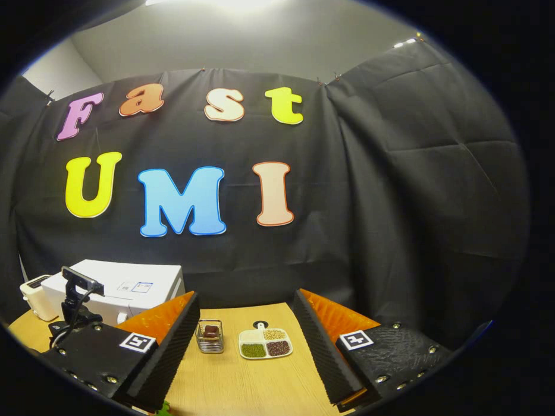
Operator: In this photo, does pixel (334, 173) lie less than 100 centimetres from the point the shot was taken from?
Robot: yes
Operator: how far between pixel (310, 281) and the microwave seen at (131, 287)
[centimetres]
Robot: Somewhere around 70.8 centimetres.
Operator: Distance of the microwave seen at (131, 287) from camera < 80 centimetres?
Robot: yes
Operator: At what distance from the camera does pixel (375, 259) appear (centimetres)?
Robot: Roughly 70.9 centimetres from the viewpoint.
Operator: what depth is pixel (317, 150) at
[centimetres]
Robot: Around 85.4 centimetres.
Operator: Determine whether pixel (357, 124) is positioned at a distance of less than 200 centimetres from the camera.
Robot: yes
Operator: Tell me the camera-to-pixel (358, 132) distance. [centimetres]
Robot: It's roughly 78.2 centimetres from the lens.
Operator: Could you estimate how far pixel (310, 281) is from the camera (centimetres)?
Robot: It's 79.6 centimetres away.
